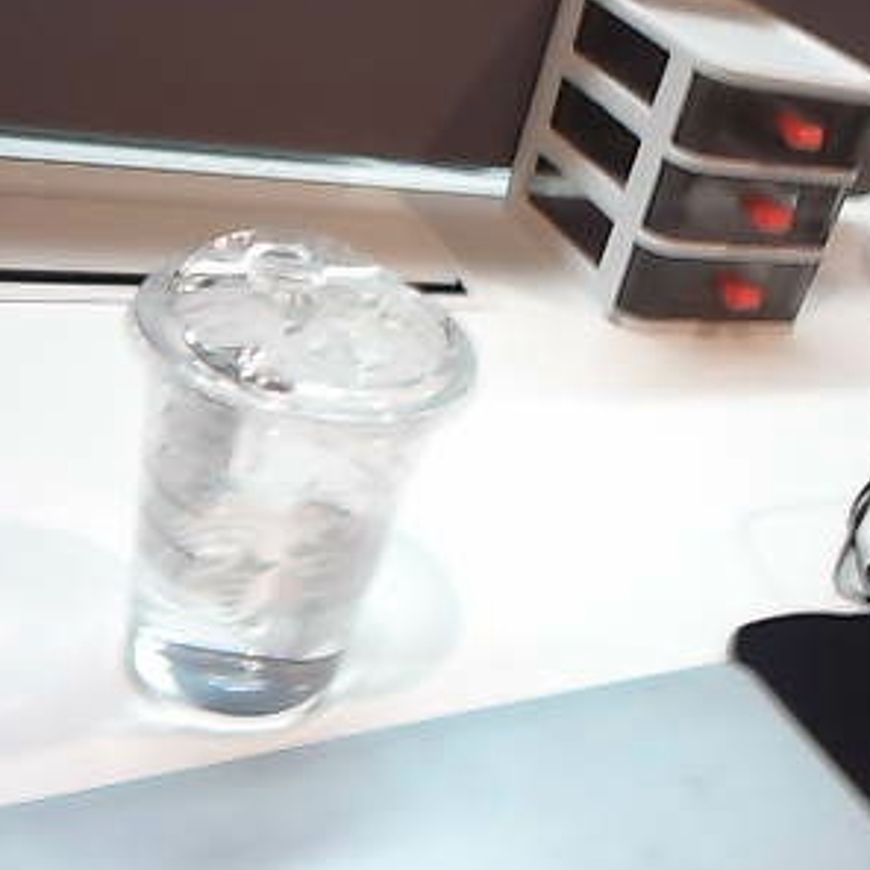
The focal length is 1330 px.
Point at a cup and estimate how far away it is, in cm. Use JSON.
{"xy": [289, 480], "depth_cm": 34.5}
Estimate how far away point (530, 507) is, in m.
0.538
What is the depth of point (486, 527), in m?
0.517
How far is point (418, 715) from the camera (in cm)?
41.6
